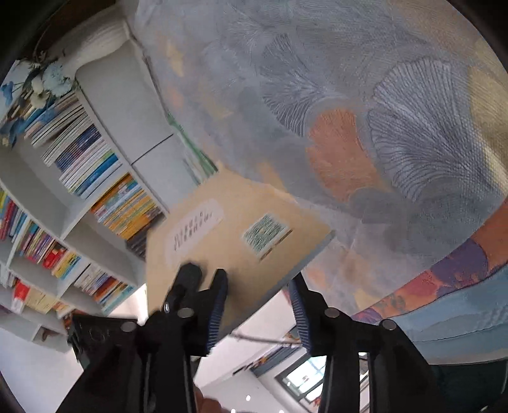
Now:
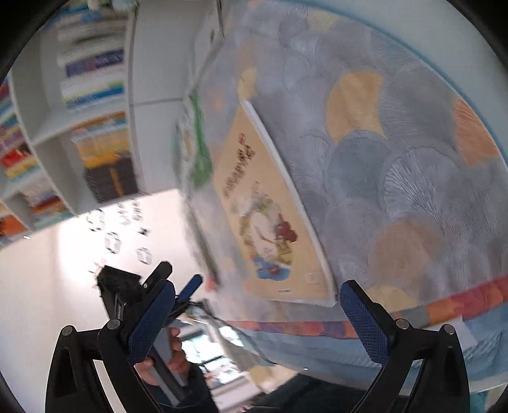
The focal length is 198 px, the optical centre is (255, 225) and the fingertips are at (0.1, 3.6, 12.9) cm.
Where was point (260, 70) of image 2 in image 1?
[170, 34]
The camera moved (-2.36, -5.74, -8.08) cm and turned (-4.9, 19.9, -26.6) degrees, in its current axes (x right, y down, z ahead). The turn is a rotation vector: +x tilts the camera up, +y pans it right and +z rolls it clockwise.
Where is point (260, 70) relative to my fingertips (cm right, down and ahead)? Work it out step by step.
Match in image 1: (170, 34)
Lens distortion: too large to triangulate
Estimated depth ~ 13.9 cm
Right of the camera ~ 0.5 cm
Down from the camera ~ -14.2 cm
From the fingertips = (right, down, depth) - fingertips = (0.5, -14.2, 13.9) - (0.1, 3.6, 12.9) = (0.4, -17.8, 1.0) cm
Between the fingers? no
